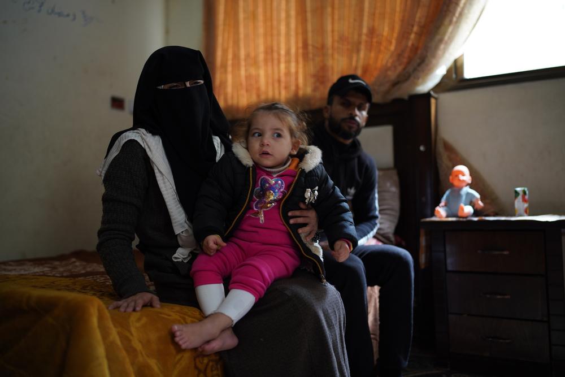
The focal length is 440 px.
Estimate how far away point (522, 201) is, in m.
2.31
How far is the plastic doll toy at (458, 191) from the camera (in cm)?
240.0
